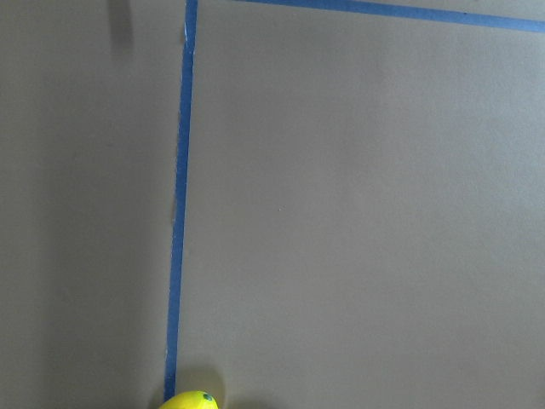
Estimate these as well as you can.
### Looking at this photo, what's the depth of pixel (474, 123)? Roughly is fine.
36 centimetres

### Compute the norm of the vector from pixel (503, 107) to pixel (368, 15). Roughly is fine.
15 centimetres

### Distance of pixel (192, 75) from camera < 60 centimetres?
Yes

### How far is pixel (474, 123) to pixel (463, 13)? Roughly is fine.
10 centimetres

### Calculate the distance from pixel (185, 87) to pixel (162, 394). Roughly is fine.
27 centimetres

